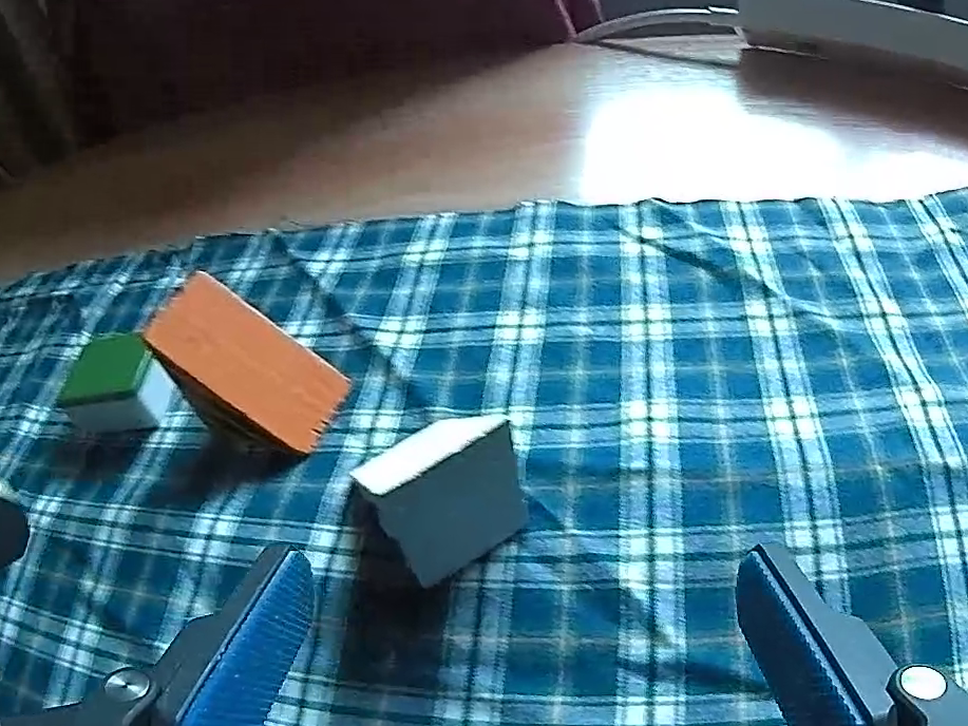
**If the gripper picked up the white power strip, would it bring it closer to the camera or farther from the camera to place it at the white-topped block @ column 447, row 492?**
closer

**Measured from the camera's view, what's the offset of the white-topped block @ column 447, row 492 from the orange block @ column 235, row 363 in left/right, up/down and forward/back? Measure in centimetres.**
6.7cm right; 2.7cm down; 4.1cm back

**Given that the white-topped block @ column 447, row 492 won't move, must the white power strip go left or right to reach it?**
left

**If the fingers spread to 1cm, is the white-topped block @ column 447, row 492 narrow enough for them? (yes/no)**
no

